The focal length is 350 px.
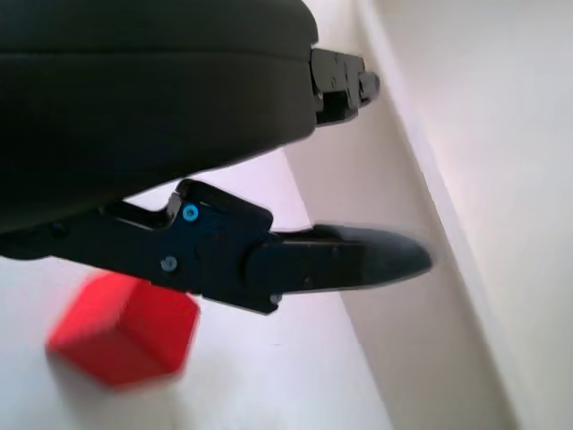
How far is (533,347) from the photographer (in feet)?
1.729

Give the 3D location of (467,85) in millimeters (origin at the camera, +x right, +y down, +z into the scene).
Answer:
(247, -171, 473)

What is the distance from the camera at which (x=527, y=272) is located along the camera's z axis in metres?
0.512

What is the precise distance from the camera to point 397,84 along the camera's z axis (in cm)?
42.3

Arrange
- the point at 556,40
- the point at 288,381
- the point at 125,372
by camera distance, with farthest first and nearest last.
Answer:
the point at 556,40 > the point at 288,381 > the point at 125,372

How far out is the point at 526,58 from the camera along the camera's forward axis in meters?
0.456

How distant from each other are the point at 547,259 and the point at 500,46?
0.307 m

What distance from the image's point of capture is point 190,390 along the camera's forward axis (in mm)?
204

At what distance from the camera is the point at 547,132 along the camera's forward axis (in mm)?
468

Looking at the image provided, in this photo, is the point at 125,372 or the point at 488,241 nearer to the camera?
the point at 125,372

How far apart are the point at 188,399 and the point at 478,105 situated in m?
0.493

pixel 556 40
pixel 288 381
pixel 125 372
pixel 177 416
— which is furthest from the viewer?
pixel 556 40

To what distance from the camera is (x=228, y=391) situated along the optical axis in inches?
9.14

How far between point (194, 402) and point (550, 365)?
575 mm

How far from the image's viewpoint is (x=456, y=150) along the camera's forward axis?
1.611ft

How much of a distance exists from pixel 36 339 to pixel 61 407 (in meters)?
0.030

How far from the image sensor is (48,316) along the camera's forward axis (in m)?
0.152

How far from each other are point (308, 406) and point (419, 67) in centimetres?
43.7

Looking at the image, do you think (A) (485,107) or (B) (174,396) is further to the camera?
(A) (485,107)

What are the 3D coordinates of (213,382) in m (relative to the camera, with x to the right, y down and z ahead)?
(-0.046, 0.109, 0.223)

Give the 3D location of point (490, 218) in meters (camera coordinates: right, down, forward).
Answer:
(0.295, 0.009, 0.504)

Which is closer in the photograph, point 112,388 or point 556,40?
point 112,388
